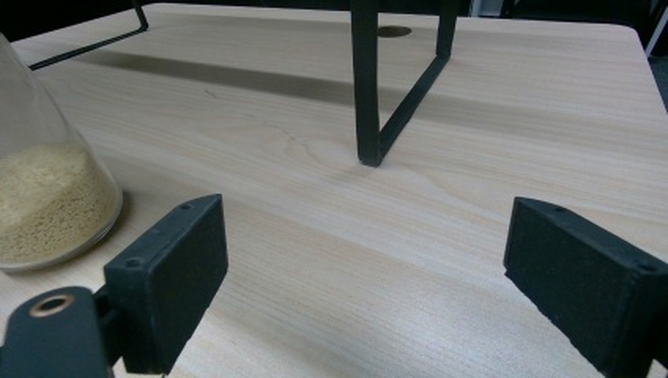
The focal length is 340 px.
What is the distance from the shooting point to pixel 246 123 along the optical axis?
0.837 ft

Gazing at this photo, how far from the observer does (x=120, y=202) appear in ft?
0.592

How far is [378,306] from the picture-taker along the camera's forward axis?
0.131 metres

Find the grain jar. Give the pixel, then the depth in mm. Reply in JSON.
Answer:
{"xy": [48, 196], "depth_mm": 144}

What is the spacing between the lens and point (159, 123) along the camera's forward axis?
0.873ft

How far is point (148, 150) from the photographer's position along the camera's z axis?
9.29 inches

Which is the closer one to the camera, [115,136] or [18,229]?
[18,229]

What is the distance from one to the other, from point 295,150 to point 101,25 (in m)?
0.540

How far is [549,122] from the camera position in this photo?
0.224 metres

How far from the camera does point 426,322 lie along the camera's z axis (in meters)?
0.125

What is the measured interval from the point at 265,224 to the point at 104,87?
282mm

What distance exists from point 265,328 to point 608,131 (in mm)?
231

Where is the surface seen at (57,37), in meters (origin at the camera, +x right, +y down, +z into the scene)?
(-0.418, -0.230, 0.515)

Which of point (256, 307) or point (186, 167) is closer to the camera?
point (256, 307)

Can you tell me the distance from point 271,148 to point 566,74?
0.810ft

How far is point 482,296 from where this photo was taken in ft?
0.429

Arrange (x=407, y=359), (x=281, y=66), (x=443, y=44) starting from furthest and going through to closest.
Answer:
1. (x=281, y=66)
2. (x=443, y=44)
3. (x=407, y=359)

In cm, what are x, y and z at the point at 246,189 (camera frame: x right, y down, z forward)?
(-4.9, 0.1, 19.3)
